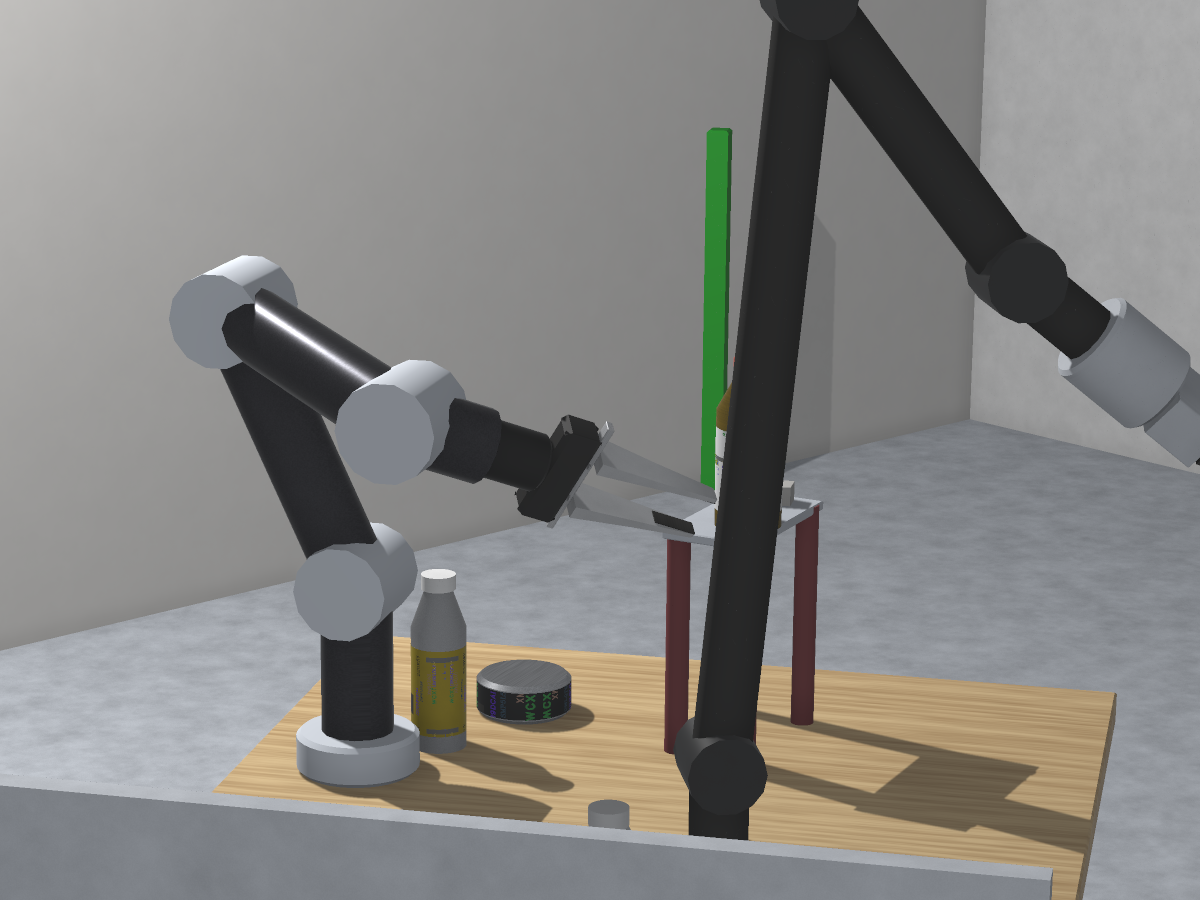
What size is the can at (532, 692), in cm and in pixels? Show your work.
Actual size ≈ 8.3 cm
Opposite edges: (476, 692), (570, 692)
Apparent size = 570 - 476 = 94 px
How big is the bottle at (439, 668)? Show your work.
Actual size ≈ 16.0 cm
Opposite edges: (439, 569), (439, 753)
Apparent size = 753 - 569 = 184 px
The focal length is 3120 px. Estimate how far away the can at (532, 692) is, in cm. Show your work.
Distance = focal length · actual size / apparent size = 3120 · 8.3 / 94 = 275.5 cm
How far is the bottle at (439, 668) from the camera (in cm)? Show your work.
Distance = focal length · actual size / apparent size = 3120 · 16.0 / 184 = 271.3 cm
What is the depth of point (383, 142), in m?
5.290
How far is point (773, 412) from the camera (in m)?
2.161
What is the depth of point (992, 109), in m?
6.319
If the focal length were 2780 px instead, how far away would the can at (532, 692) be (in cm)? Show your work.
Distance = focal length · actual size / apparent size = 2780 · 8.3 / 94 = 245.5 cm
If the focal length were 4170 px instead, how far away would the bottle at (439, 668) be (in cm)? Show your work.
Distance = focal length · actual size / apparent size = 4170 · 16.0 / 184 = 362.6 cm
